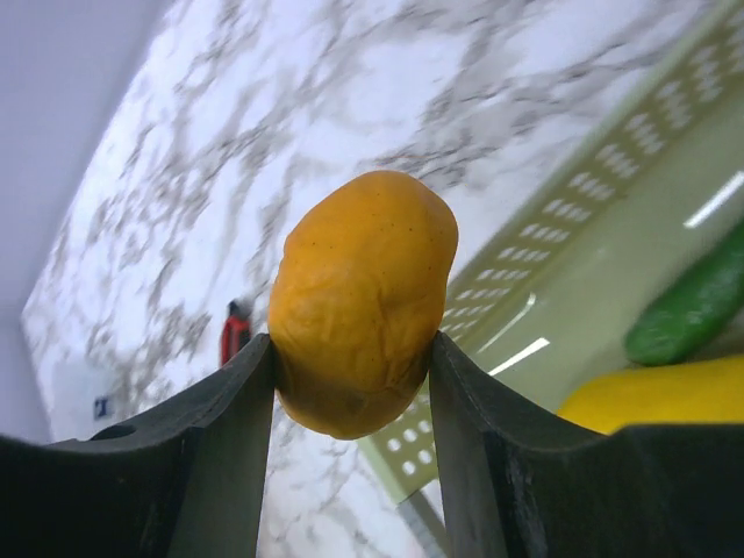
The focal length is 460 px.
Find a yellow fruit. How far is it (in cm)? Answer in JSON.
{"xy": [360, 285], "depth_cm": 11.9}
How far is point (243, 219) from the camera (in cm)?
44.4
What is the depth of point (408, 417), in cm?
27.1
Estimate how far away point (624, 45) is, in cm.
24.1
